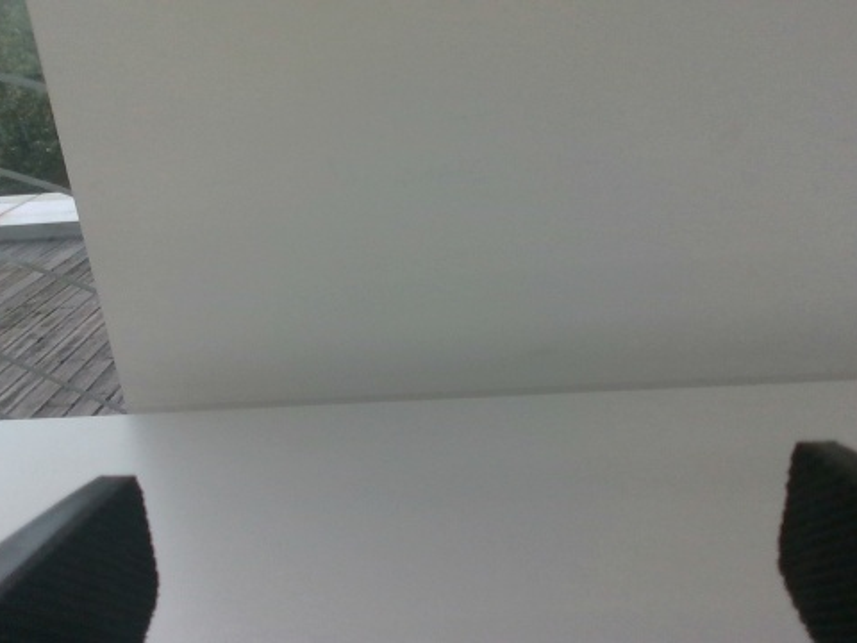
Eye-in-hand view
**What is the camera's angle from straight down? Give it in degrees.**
68

